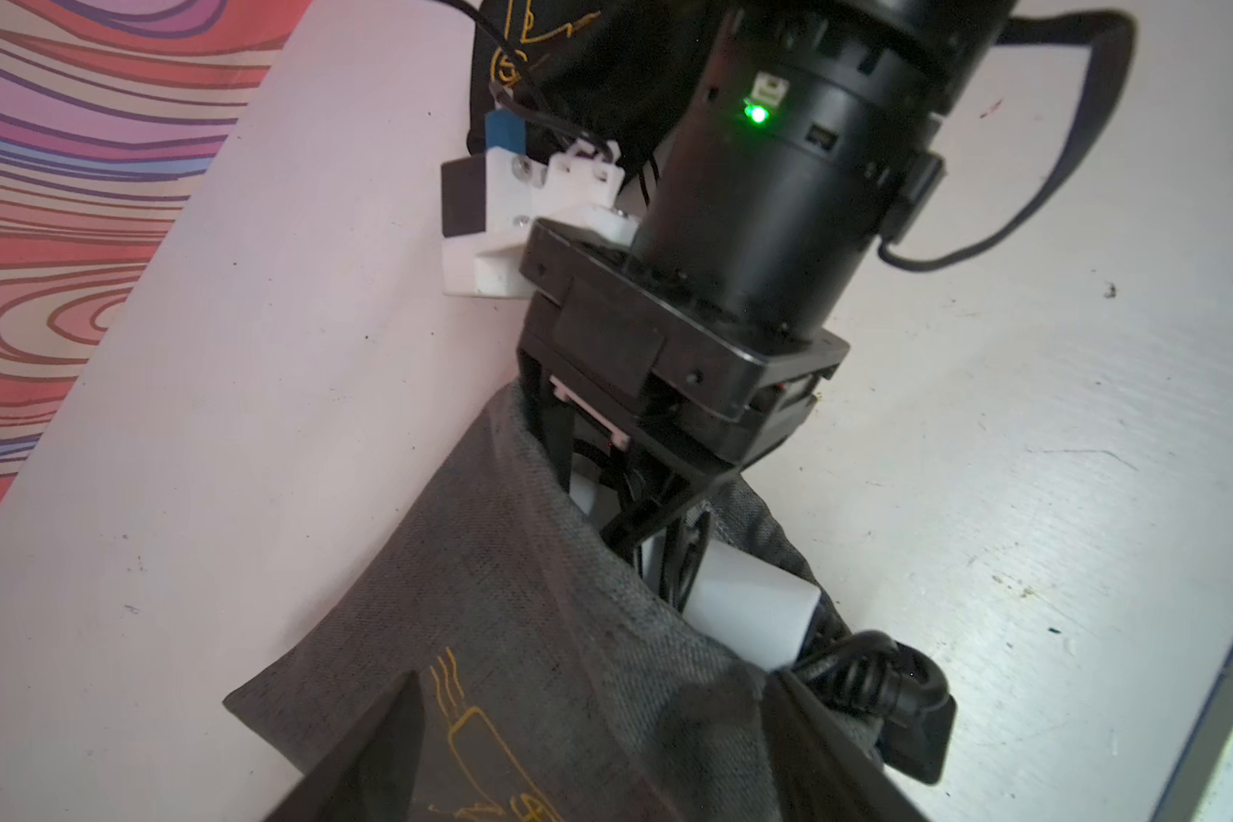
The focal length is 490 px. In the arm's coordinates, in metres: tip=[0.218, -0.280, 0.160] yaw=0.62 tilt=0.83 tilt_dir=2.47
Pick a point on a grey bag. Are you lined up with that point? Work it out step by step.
Grey bag: at (595, 752)
Spot straight below the gripper: (622, 680)
Gap right in the picture: about -0.016 m
Gap up in the picture: about -0.023 m
Picture right, in the arm's axes = (cos(yaw), sin(yaw)) = (cos(0.62), sin(0.62)) = (0.814, 0.581)
Picture up, in the arm's axes = (-sin(yaw), cos(yaw)) = (-0.581, 0.814)
Move = gap right * picture right + gap up * picture up = -0.016 * (0.814, 0.581) + (-0.023) * (-0.581, 0.814) = (0.000, -0.028) m
Goal = tip + move = (0.218, -0.280) + (0.000, -0.028) = (0.218, -0.308) m
Length of the move = sqrt(0.000^2 + (-0.028)^2) = 0.028 m
Lined up (within 0.02 m)? 0.028 >= 0.02, so no
